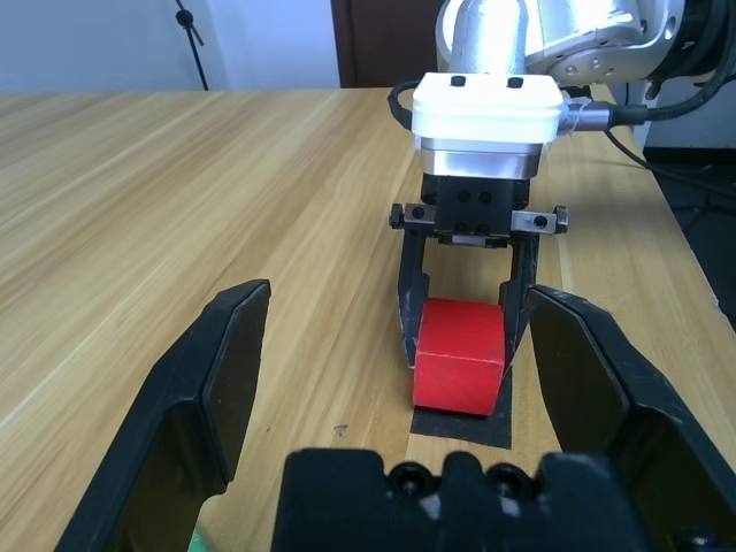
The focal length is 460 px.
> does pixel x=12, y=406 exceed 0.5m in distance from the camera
No
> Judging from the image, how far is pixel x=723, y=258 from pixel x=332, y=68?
1.94m
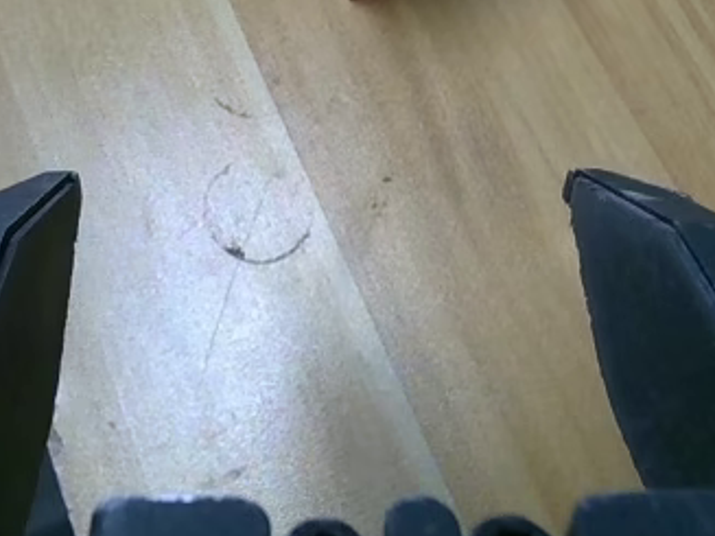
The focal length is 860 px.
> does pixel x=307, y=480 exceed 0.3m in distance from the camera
No
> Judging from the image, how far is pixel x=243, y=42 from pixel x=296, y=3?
0.02m
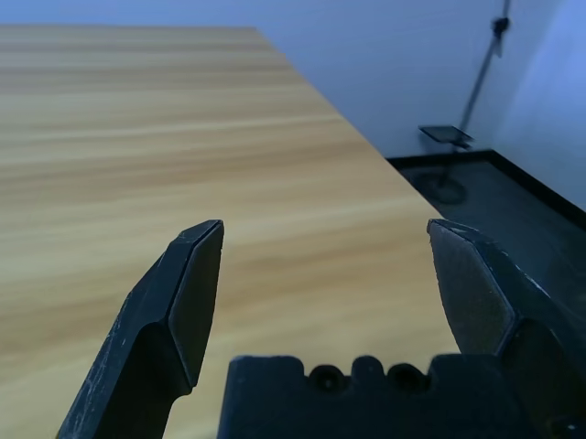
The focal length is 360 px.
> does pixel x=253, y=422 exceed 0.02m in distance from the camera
Yes
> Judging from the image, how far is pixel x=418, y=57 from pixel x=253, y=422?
1.85m
